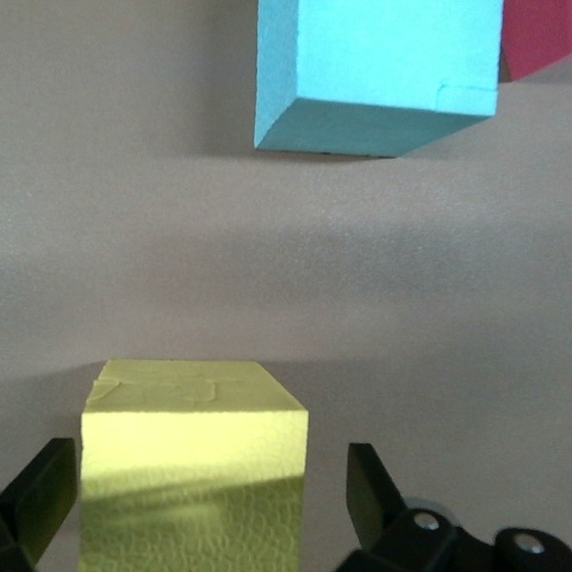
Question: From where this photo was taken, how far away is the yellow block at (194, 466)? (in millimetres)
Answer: About 122 millimetres

